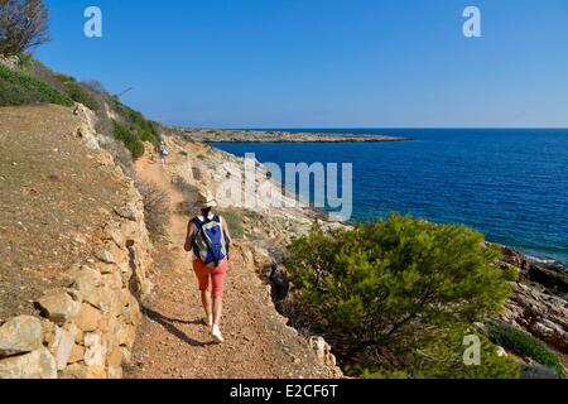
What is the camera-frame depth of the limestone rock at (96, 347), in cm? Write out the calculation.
Edges: (94, 332), (94, 366)
Real span parallel to the image plane ≈ 39.7 cm
Span in the image = 366 - 332 = 34 px
Focal length ≈ 430 px
Distance from the camera = focal length × real span / span in the image = 430 × 39.7 / 34 = 502.1 cm
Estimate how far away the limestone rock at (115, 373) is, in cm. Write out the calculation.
Edges: (106, 372), (123, 372)
Real span parallel to the image plane ≈ 21.5 cm
Span in the image = 123 - 106 = 17 px
Distance from the camera = focal length × real span / span in the image = 430 × 21.5 / 17 = 543.8 cm
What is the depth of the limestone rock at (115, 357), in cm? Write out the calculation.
Edges: (116, 347), (116, 366)
Real span parallel to the image plane ≈ 25.0 cm
Span in the image = 366 - 347 = 19 px
Distance from the camera = focal length × real span / span in the image = 430 × 25.0 / 19 = 565.8 cm
